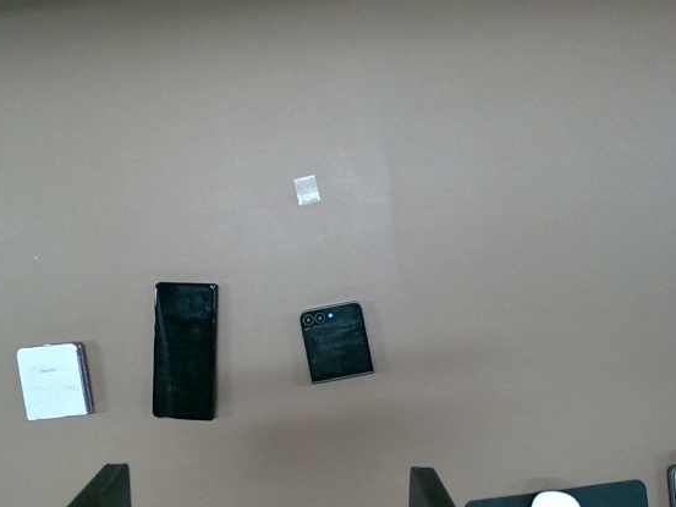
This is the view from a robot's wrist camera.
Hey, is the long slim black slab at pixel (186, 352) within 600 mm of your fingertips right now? yes
